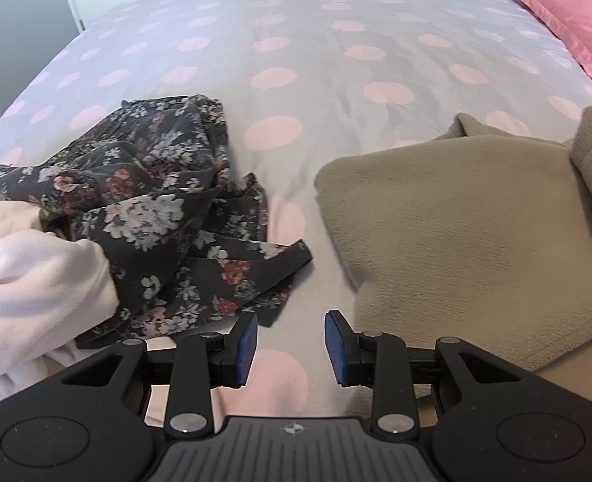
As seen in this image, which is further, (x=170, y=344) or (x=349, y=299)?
(x=349, y=299)

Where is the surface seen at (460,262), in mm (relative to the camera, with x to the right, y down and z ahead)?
(108, 14, 214)

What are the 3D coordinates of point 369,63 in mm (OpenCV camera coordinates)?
(120, -286, 513)

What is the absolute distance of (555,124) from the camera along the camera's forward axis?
40.7 cm

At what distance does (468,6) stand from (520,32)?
0.182m

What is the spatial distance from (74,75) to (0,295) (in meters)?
0.745

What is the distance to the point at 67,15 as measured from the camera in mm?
1591

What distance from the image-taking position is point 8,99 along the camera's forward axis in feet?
4.103

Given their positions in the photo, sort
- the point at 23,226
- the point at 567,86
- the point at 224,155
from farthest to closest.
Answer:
the point at 567,86, the point at 224,155, the point at 23,226

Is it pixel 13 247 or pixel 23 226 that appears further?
pixel 23 226

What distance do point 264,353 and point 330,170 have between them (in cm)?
15.9

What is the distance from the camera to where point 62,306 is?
0.537 ft

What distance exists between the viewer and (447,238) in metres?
0.224

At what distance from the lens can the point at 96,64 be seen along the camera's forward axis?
0.657 meters

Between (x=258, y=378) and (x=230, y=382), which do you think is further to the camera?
(x=258, y=378)

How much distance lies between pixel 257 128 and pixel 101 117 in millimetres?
287

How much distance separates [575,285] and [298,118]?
355mm

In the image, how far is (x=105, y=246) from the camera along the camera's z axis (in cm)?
20.8

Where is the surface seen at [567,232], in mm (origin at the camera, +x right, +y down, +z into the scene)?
(201, -5, 205)

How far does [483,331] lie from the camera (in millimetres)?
191

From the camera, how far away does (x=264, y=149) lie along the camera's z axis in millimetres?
392

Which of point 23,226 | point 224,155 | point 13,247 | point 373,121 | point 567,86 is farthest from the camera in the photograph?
point 567,86

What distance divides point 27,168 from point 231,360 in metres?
0.282
